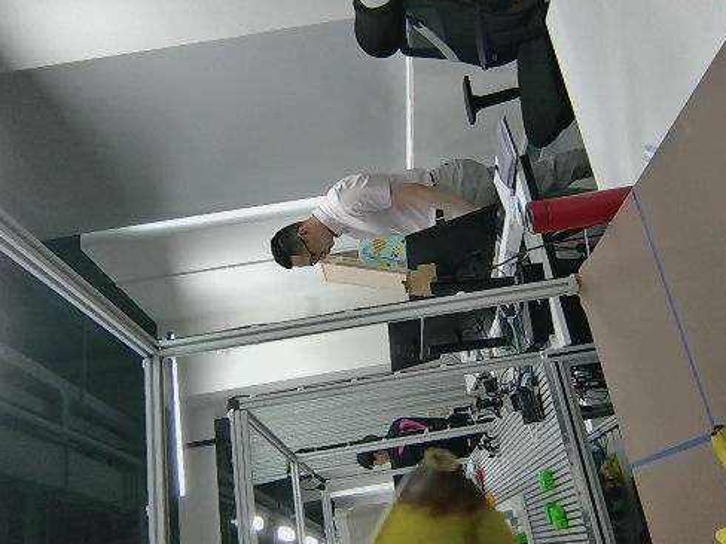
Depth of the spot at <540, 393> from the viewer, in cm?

Roughly 211.5 cm.

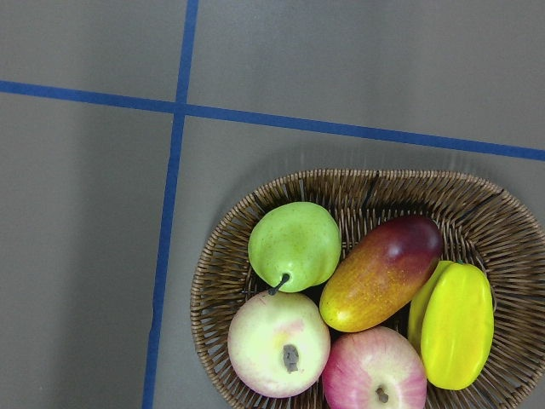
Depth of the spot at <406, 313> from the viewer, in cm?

Roughly 34.1 cm.

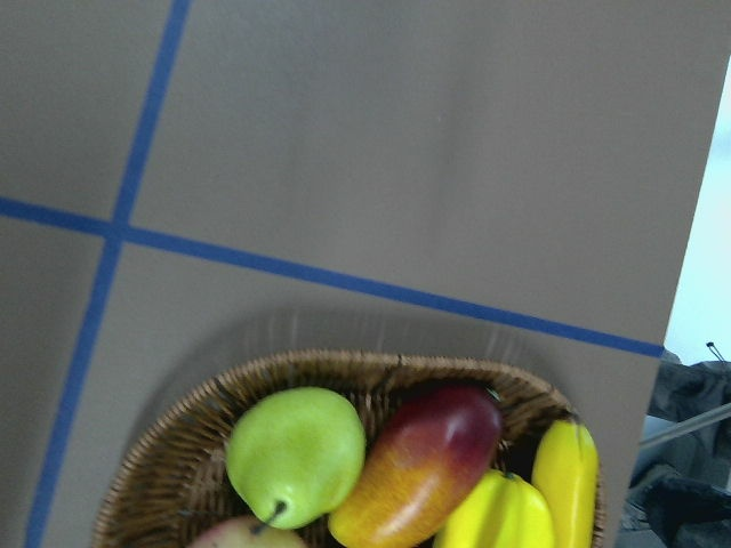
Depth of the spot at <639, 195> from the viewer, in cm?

Roughly 40.1 cm.

